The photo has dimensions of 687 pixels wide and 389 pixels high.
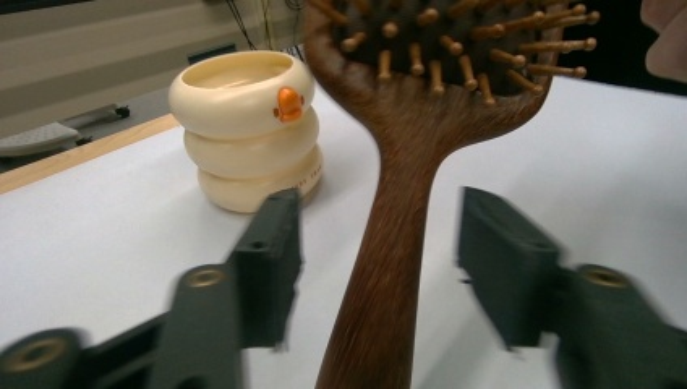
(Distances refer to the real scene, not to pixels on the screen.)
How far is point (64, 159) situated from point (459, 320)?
1.426 feet

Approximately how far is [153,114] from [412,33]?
2135 mm

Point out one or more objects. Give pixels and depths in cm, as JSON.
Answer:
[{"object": "handle", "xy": [397, 219], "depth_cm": 8.8}]

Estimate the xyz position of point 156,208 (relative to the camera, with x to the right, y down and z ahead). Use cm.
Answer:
(-15.5, 1.1, 28.9)

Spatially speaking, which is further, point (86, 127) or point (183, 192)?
point (86, 127)

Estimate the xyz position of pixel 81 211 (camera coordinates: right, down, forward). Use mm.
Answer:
(-220, 14, 292)

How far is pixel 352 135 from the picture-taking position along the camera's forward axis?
36.3cm

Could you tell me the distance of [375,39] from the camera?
0.108 m

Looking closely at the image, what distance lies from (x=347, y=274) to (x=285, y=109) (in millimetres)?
112

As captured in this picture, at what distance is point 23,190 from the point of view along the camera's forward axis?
0.322m

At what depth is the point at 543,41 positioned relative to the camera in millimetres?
105

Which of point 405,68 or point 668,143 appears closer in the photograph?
point 405,68

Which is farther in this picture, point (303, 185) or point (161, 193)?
point (161, 193)

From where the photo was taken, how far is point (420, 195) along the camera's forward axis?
9.5 cm

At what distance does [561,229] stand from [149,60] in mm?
1443

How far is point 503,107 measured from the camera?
0.111 m

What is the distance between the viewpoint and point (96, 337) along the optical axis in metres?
0.198

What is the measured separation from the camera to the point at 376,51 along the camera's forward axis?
109 mm
